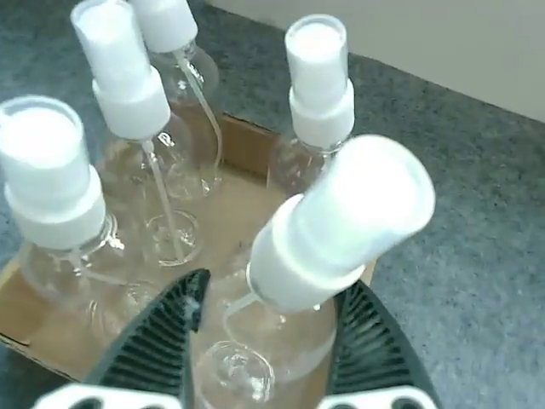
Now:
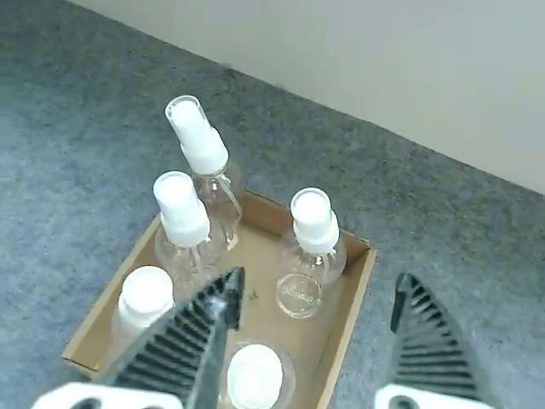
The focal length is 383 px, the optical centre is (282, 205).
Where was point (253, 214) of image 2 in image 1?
[236, 152]
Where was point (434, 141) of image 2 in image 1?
[450, 77]
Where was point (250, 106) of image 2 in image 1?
[233, 43]
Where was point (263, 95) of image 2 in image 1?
[248, 31]
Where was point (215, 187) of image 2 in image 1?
[180, 84]
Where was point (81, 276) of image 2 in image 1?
[17, 227]
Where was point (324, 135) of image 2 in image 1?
hidden
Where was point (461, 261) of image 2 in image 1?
[493, 206]
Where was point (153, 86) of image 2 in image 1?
hidden
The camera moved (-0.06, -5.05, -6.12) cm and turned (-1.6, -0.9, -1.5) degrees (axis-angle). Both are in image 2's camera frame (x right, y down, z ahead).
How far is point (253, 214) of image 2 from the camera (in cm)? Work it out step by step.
Match in image 1: (236, 152)
Lens distortion: small
Corrected for the turn = (236, 152) rotated by (1.6, 0.9, 1.5) degrees = (243, 140)
Parallax in y = 140 - 214 = -74 px
Pixels from centre = 140 - 205 = -65 px
Depth = (focal length · move down - pixels from centre · move ahead) / parallax = (383 · (-5.05) - (-65) · (-6.12)) / (-74) = (-1934.15 - 397.8) / (-74) = -2331.95 / (-74) = 31.5 cm
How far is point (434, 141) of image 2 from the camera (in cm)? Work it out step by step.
Match in image 1: (450, 77)
Lens distortion: small
Corrected for the turn = (450, 77) rotated by (1.6, 0.9, 1.5) degrees = (462, 69)
Parallax in y = 69 - 141 = -72 px
Pixels from centre = 69 - 205 = -136 px
Depth = (focal length · move down - pixels from centre · move ahead) / parallax = (383 · (-5.05) - (-136) · (-6.12)) / (-72) = (-1934.15 - 832.32) / (-72) = -2766.47 / (-72) = 38.4 cm
